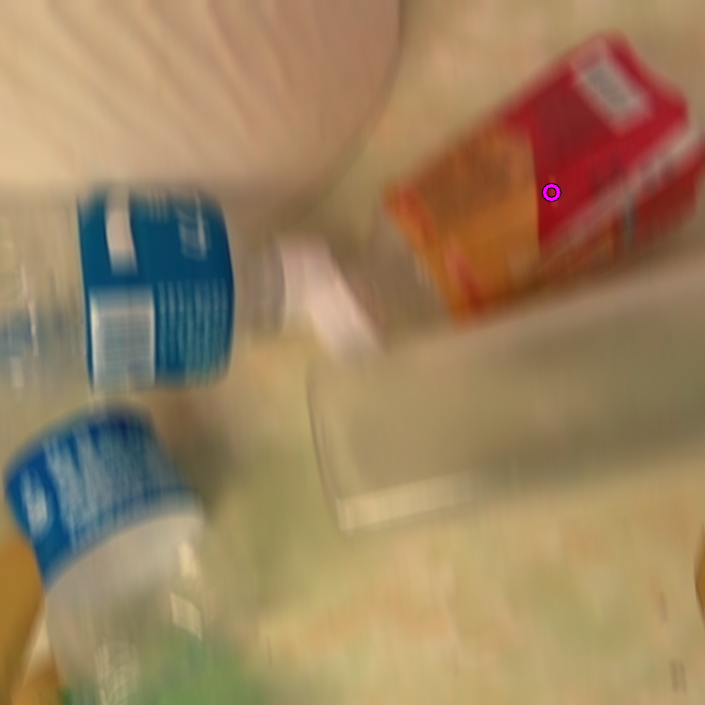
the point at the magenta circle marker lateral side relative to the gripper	right
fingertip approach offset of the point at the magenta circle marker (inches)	4.7
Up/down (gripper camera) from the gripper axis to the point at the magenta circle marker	up
